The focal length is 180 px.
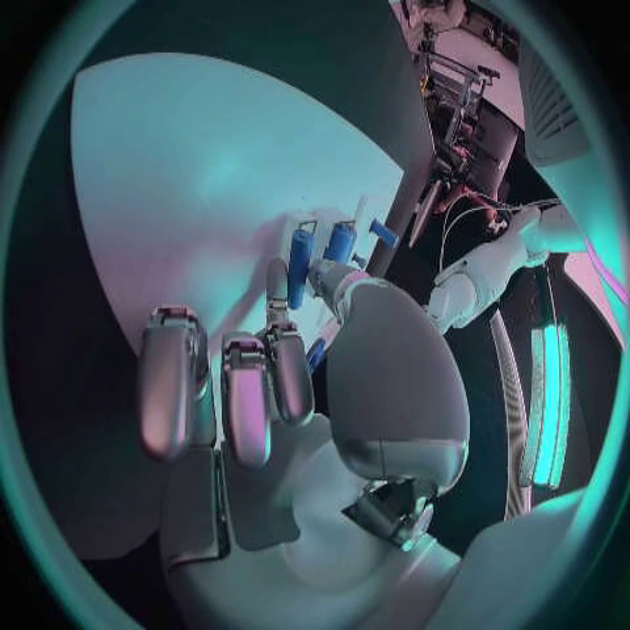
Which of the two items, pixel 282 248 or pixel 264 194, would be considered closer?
pixel 264 194

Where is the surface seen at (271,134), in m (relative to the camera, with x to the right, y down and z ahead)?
(-0.021, -0.077, 0.075)

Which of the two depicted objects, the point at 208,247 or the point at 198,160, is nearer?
the point at 198,160

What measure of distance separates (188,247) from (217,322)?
5.3cm

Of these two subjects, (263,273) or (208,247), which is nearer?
(208,247)

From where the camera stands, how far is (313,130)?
92 millimetres

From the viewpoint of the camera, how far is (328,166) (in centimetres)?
12.1

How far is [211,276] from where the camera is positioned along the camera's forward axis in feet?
0.312

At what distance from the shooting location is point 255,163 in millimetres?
79

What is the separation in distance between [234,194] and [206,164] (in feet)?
0.068

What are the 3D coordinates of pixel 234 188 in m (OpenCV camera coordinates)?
(-0.040, -0.052, 0.078)

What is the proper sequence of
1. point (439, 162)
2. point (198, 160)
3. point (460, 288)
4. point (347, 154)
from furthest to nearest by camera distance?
point (439, 162) → point (460, 288) → point (347, 154) → point (198, 160)

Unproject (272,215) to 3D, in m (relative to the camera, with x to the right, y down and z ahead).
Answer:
(-0.025, -0.051, 0.108)

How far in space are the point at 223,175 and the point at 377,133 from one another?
6.63 inches

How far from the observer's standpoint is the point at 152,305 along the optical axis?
0.070 m

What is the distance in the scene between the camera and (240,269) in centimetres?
11.1

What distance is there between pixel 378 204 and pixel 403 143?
95 millimetres

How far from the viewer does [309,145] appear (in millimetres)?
97

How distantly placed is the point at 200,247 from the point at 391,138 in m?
0.238

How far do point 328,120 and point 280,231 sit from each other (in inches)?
2.94

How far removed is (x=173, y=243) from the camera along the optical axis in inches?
2.64

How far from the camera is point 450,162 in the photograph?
1.309 feet

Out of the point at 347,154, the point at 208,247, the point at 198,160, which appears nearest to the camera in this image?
the point at 198,160
